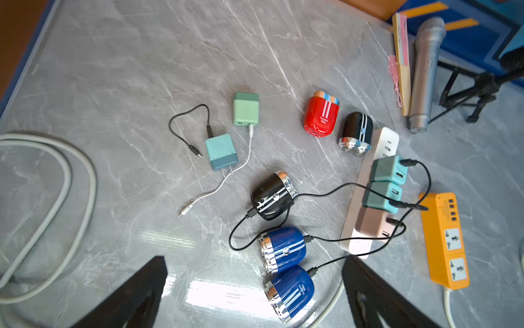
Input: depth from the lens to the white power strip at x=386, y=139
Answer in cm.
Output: about 33.9 cm
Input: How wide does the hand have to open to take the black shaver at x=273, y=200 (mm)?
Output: about 66 mm
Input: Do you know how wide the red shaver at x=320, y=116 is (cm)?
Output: about 5.6 cm
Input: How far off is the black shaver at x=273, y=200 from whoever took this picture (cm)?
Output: about 27.7 cm
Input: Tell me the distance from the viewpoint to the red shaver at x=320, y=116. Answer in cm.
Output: about 31.0 cm
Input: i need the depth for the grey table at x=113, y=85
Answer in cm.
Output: about 28.1 cm
